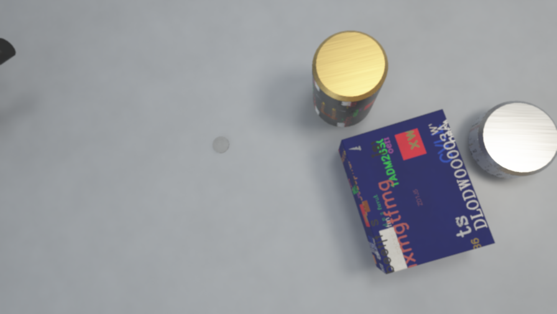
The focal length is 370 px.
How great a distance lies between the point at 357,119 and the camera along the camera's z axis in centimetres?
43.7

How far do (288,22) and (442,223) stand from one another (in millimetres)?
313

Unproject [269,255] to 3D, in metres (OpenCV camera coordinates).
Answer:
(-0.011, 0.118, 0.448)

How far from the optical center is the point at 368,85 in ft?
1.171

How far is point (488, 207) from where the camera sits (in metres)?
0.432

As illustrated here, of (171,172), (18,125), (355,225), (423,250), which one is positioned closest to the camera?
(423,250)

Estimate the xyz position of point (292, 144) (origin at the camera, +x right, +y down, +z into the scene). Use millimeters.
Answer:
(18, -15, 467)

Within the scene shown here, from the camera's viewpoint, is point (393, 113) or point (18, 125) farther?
point (18, 125)

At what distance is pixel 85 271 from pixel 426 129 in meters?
0.441

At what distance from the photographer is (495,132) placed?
411 mm

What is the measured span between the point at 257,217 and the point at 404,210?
0.174 meters

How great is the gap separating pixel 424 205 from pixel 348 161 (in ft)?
0.290

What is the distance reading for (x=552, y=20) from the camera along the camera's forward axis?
460 millimetres

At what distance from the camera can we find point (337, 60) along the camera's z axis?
14.33 inches

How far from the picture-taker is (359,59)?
0.362 metres

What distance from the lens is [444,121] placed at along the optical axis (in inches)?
15.42

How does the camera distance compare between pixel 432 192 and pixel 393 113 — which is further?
pixel 393 113
